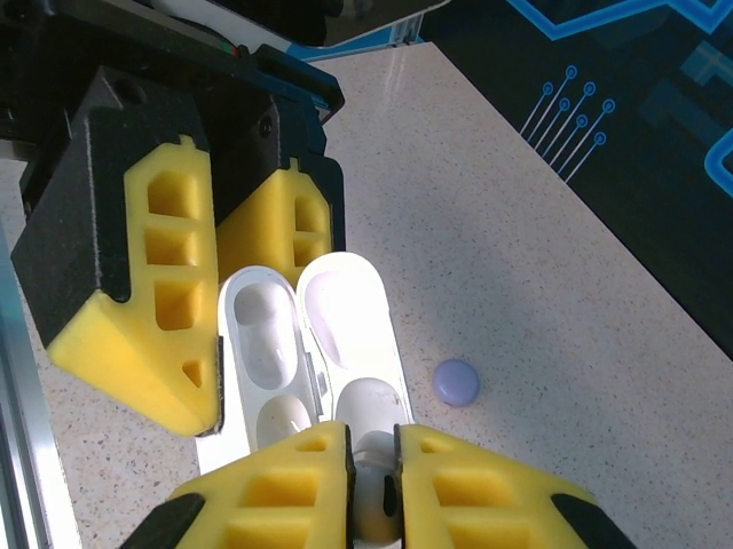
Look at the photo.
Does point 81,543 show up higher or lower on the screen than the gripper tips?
lower

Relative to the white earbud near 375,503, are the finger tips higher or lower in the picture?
higher

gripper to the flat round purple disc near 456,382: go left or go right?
right

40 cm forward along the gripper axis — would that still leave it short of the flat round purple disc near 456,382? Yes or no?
no

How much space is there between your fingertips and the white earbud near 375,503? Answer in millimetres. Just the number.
13

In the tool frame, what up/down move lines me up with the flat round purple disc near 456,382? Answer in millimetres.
down: 225

